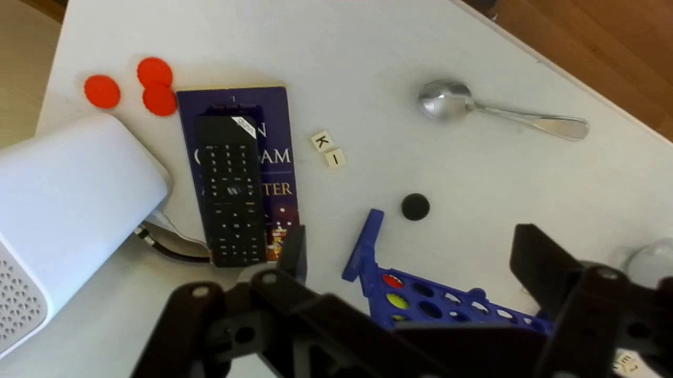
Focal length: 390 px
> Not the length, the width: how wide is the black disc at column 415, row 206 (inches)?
roughly 1.3in
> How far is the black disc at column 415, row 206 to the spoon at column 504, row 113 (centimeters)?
Close to 13.5cm.
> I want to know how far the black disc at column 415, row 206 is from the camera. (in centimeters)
Maybe 43.8cm.
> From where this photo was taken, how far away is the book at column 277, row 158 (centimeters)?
Around 38.8cm.
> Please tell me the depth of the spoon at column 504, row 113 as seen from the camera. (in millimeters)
Close to 398mm.
